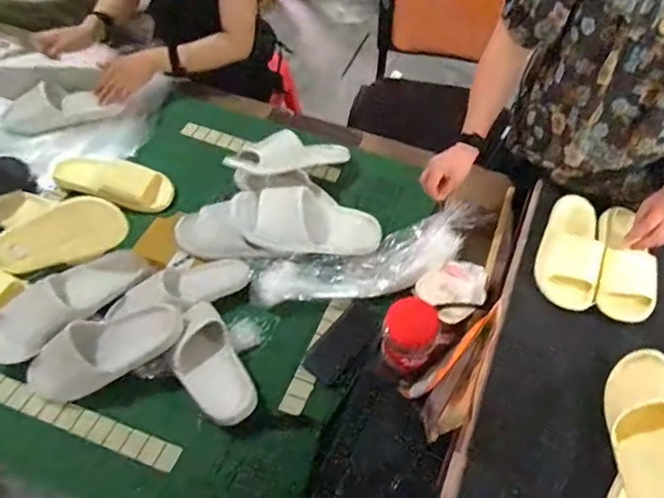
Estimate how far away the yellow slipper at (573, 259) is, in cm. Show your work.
Opposite edges: (582, 197), (558, 307)
True size parallel to the image plane ≈ 21.1 cm
Size in the image = √((582 - 558)² + (307 - 197)²) = 113 px
Focal length ≈ 520 px
Depth = focal length × true size / size in the image = 520 × 21.1 / 113 = 97.1 cm
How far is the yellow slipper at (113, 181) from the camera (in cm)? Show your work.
Opposite edges: (57, 162), (173, 199)
True size parallel to the image plane ≈ 26.3 cm
Size in the image = √((173 - 57)² + (199 - 162)²) = 122 px
Depth = focal length × true size / size in the image = 520 × 26.3 / 122 = 112.1 cm
